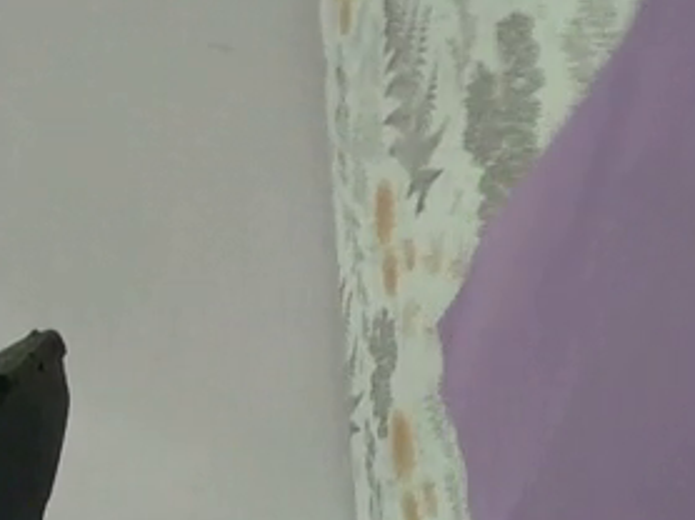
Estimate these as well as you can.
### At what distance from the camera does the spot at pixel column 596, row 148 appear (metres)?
0.351 m

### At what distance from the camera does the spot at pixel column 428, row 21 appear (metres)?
0.537 m

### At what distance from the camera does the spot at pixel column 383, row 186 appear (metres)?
0.620 m

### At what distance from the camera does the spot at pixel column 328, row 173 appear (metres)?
0.764 m

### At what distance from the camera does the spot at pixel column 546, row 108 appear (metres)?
0.402 m

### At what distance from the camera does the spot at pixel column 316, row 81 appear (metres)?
0.785 m

